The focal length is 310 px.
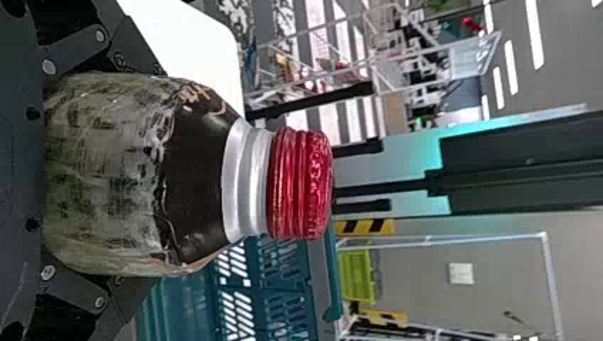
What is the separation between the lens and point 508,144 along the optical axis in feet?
3.93

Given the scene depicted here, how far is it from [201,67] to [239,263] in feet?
1.27

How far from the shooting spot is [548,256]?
1.57 metres

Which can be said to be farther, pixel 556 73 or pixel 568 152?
pixel 556 73

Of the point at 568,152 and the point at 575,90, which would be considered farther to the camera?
the point at 575,90

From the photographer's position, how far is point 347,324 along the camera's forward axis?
6.440 ft

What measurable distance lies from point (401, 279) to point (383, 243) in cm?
26.6

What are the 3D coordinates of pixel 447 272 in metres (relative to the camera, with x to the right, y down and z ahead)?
(0.933, 0.660, 1.962)

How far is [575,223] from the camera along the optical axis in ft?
5.41

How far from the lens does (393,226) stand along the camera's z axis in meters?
2.08

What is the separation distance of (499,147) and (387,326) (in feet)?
4.77

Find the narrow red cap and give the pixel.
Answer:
(300, 183)

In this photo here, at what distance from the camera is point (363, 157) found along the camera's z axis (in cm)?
223.6

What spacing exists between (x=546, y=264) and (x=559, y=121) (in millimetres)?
828

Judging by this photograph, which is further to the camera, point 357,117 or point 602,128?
point 357,117

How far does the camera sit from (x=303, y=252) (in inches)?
18.12

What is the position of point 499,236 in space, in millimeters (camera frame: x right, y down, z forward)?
(1069, 364, 1648)

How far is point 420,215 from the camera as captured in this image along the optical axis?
2030mm
